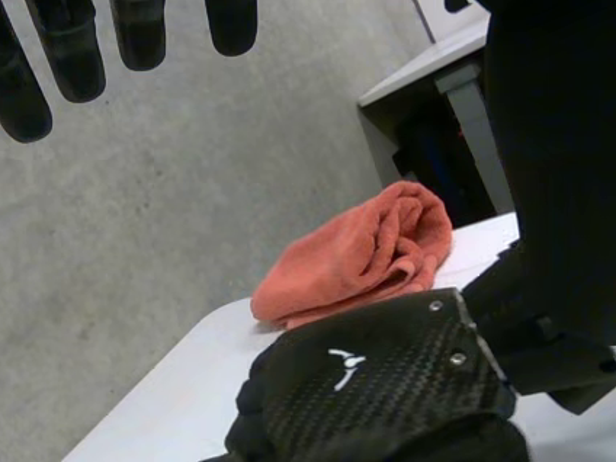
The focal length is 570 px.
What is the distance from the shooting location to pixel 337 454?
210 mm

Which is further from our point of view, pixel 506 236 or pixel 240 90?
pixel 240 90

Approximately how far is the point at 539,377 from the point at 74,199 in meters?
0.72

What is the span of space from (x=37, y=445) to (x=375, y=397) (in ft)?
1.92

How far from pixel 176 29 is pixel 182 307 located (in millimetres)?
565

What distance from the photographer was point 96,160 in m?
0.86

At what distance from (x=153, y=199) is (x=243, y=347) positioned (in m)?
0.35

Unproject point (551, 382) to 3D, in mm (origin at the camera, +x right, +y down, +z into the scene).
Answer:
(96, 60, 233)

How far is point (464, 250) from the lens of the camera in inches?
26.08

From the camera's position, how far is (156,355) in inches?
33.16

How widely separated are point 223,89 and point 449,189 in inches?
35.46

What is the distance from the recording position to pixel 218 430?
1.760 ft

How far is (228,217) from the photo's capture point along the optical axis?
1.09m

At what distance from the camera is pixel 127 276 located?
840mm

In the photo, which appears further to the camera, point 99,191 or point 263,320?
point 99,191

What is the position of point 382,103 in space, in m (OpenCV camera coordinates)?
(0.231, -0.400, 1.856)

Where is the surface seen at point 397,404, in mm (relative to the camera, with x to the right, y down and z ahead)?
(33, 66, 217)

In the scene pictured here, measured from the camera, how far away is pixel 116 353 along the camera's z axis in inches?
30.83

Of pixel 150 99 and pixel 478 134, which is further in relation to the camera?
pixel 478 134

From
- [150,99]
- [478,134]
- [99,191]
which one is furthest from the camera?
[478,134]

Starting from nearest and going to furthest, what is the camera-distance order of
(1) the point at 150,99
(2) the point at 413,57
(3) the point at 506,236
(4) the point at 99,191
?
(3) the point at 506,236, (4) the point at 99,191, (1) the point at 150,99, (2) the point at 413,57

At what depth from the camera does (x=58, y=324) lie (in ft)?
2.36

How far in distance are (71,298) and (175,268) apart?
210 mm
